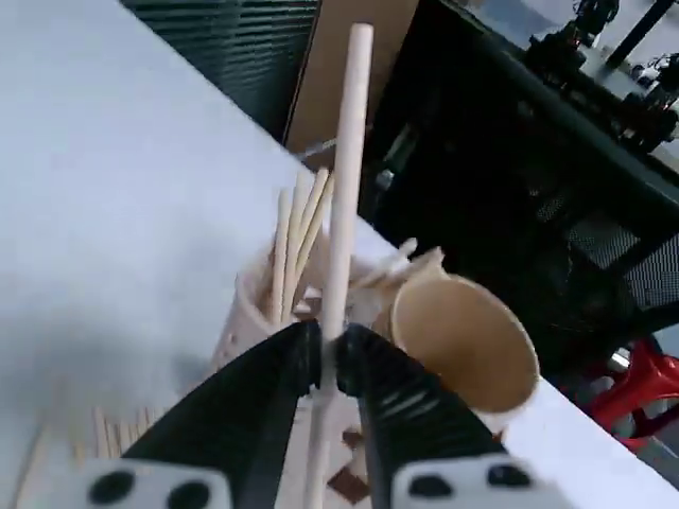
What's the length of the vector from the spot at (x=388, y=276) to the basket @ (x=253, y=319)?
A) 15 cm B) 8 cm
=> B)
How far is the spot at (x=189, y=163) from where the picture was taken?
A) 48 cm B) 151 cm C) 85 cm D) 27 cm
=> A)
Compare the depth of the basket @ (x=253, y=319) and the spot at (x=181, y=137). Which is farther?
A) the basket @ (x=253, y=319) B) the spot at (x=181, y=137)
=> B)
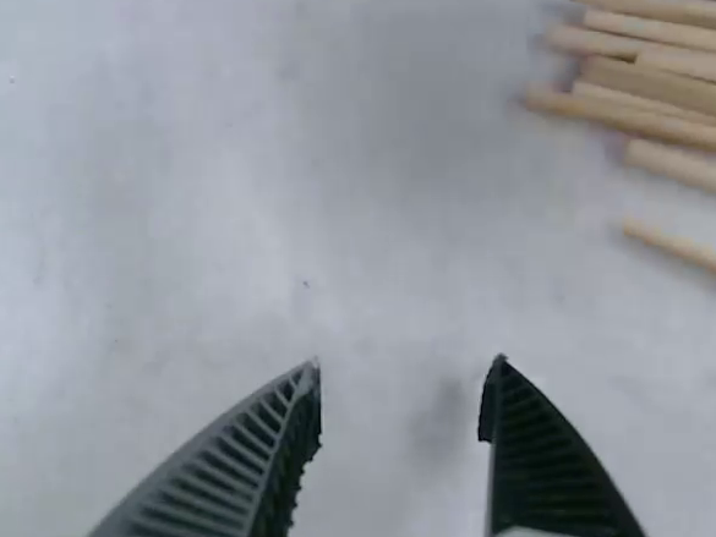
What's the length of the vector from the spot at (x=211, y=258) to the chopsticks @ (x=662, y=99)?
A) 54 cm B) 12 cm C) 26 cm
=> B)
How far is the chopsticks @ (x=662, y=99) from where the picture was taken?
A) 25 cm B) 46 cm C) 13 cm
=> C)
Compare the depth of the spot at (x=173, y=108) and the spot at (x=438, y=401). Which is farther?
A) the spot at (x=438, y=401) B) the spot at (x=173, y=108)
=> B)
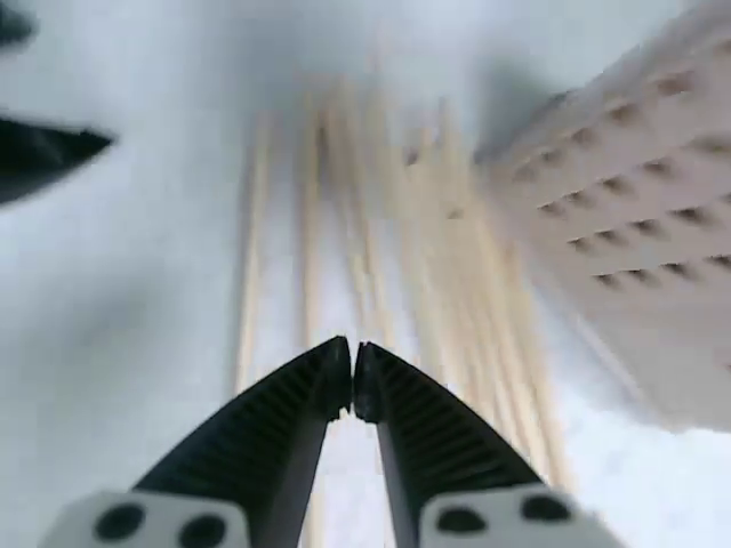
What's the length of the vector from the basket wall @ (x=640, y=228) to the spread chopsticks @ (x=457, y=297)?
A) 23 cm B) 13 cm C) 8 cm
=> C)
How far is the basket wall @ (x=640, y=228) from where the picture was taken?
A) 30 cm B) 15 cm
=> B)
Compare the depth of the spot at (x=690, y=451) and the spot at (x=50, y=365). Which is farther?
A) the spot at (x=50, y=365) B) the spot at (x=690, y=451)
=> B)
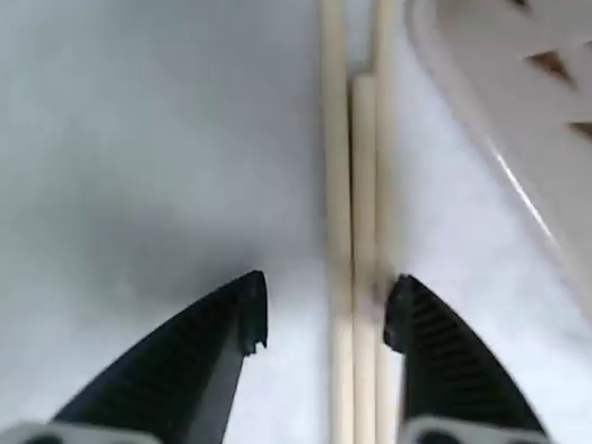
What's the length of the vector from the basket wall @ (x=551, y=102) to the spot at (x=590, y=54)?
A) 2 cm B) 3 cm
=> A)
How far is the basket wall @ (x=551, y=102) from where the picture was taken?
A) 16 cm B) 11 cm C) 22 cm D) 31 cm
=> B)
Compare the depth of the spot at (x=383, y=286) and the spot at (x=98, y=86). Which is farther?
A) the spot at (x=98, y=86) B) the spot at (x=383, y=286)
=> B)
